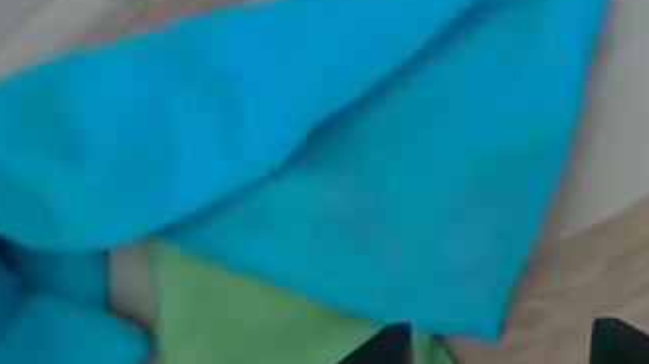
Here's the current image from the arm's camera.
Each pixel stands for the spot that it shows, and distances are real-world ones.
distance between point 303,173 and point 115,153	2 inches
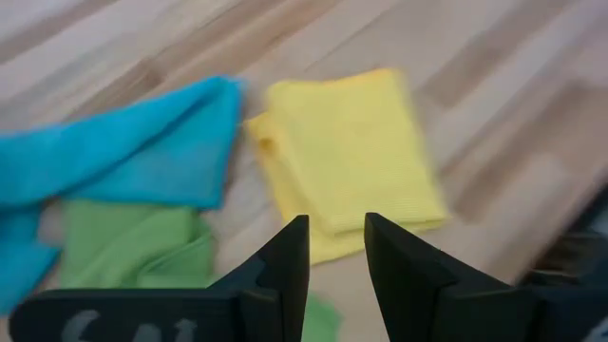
distance between point 454,172 and point 393,262	10 inches
